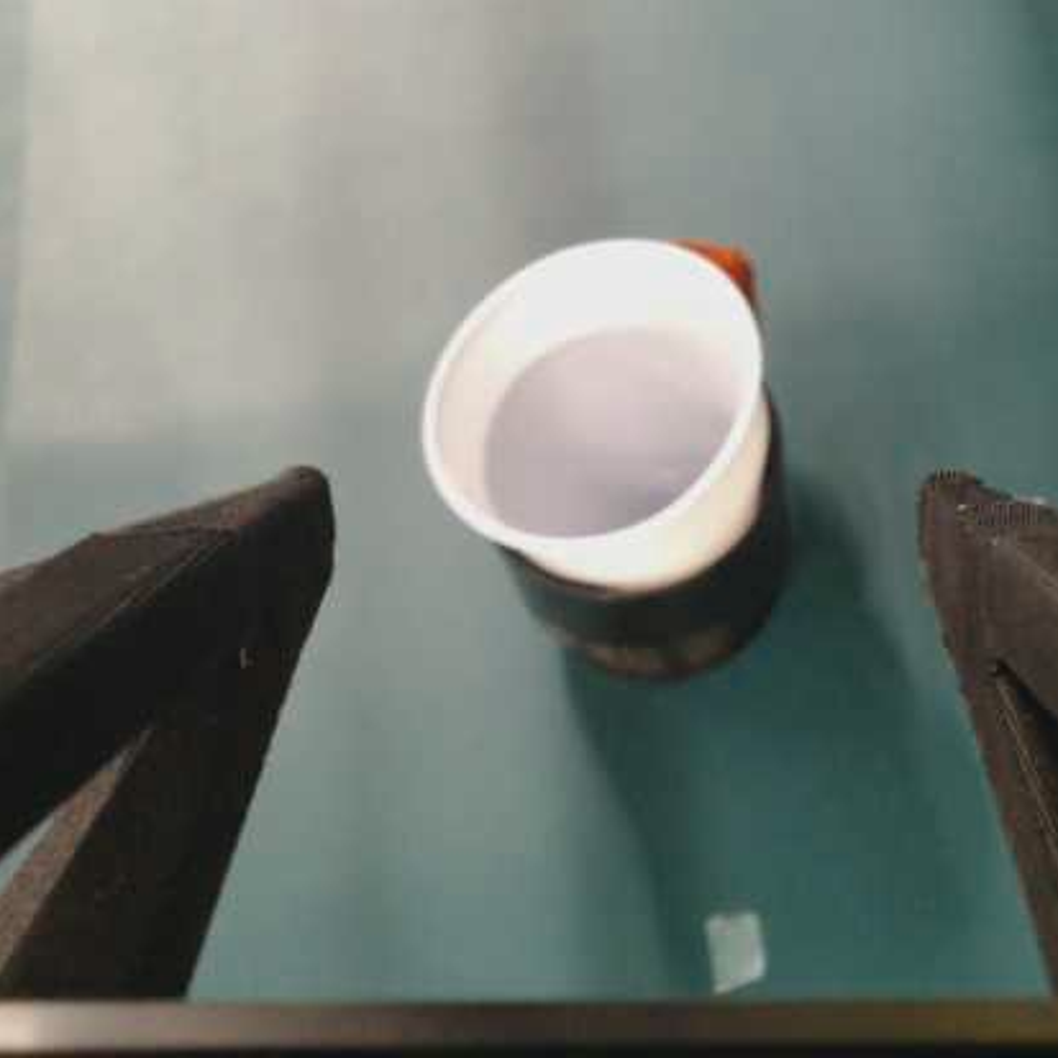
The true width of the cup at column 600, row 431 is 6.8 centimeters.
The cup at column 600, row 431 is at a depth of 39.6 centimeters.
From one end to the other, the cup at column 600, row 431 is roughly 9.6 centimeters.
